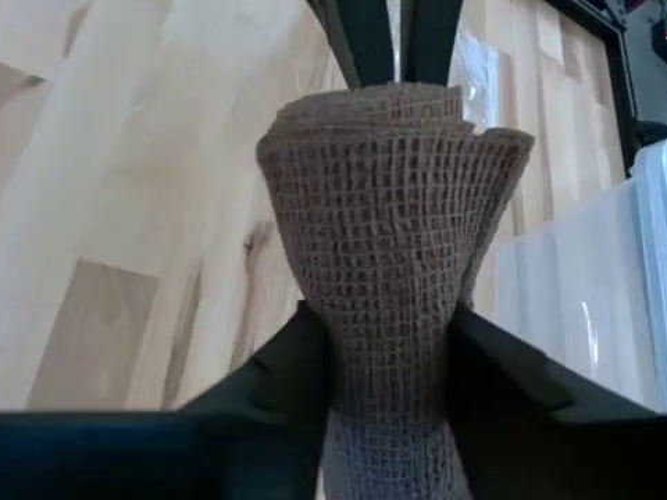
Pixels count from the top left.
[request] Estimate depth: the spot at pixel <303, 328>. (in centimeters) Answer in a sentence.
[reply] The depth is 8.6 centimetres.
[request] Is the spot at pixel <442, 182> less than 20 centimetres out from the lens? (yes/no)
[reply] Yes.
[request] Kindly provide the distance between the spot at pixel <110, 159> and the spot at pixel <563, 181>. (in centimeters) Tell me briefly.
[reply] Best guess: 43.7 centimetres.
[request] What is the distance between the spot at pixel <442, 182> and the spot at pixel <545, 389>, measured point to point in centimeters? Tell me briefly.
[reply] Close to 3.8 centimetres.
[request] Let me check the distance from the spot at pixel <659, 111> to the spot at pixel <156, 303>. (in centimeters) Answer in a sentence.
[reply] I get 298.2 centimetres.
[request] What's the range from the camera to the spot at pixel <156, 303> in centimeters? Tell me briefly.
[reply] 26.4 centimetres.
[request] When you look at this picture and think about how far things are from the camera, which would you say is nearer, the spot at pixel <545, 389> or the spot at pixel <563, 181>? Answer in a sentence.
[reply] The spot at pixel <545, 389> is closest.
